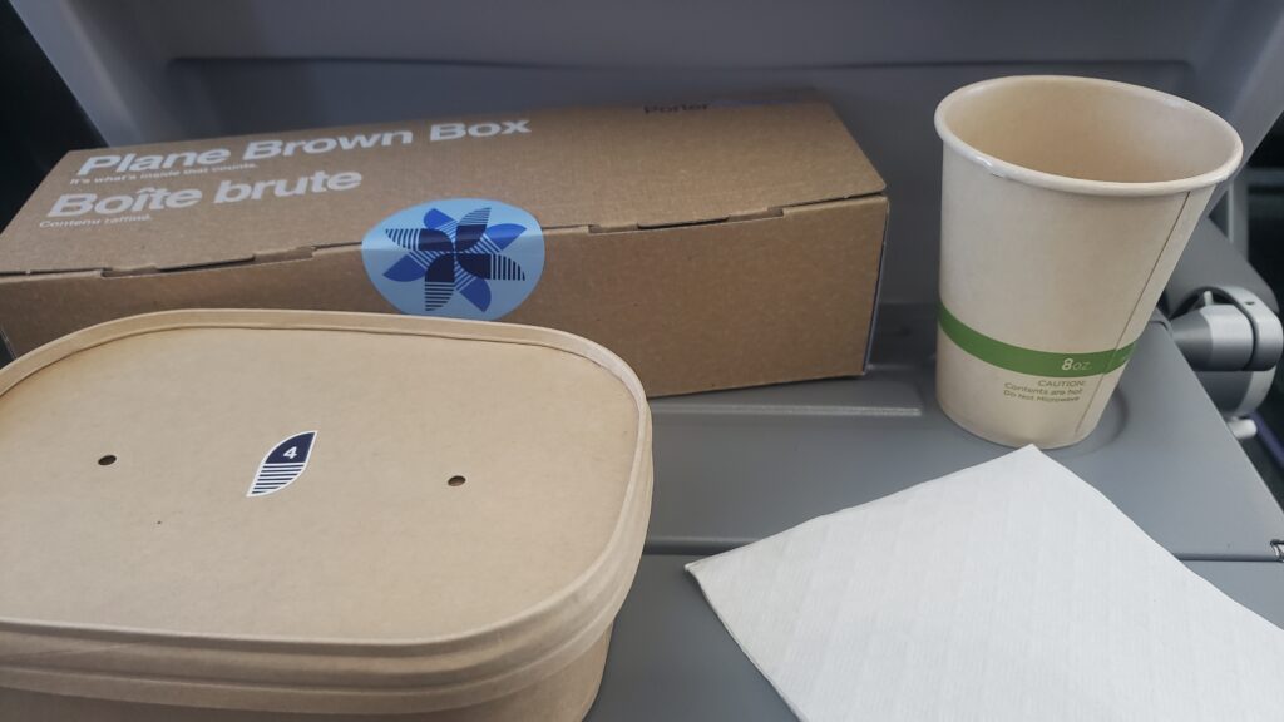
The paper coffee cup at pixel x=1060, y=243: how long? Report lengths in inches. ~4.2 in
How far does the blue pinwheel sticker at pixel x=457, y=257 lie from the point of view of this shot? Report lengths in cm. ~33.2 cm
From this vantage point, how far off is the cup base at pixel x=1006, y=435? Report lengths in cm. ~35.2 cm
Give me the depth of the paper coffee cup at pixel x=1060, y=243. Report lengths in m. ~0.304 m
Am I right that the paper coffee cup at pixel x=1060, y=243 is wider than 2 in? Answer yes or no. yes
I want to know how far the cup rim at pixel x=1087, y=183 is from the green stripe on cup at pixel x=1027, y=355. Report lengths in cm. ~5.7 cm
